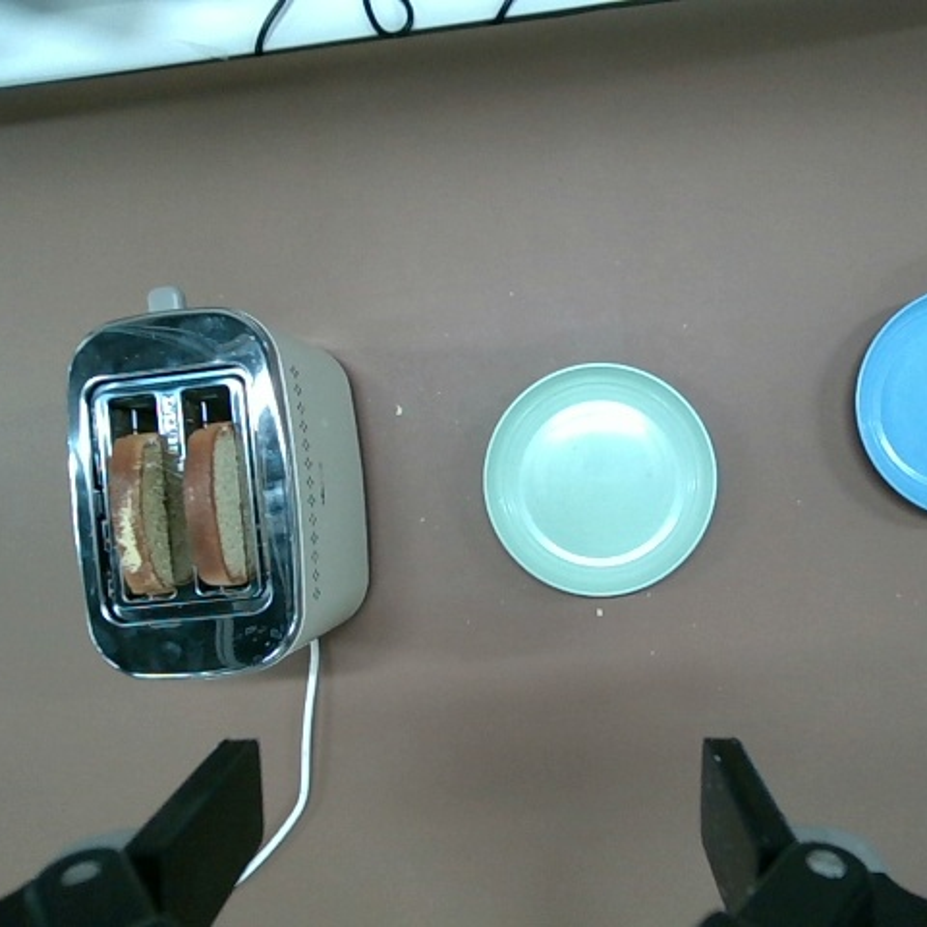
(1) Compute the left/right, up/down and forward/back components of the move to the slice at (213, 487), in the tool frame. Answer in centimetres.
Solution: Left: 18.7 cm, up: 2.7 cm and forward: 29.9 cm
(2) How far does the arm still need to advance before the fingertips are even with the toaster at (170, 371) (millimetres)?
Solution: 341 mm
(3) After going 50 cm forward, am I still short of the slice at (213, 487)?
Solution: No
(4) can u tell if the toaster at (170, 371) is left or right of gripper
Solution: Left
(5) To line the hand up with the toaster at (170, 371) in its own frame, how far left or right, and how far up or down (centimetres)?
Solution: Left: 23.1 cm and up: 10.0 cm
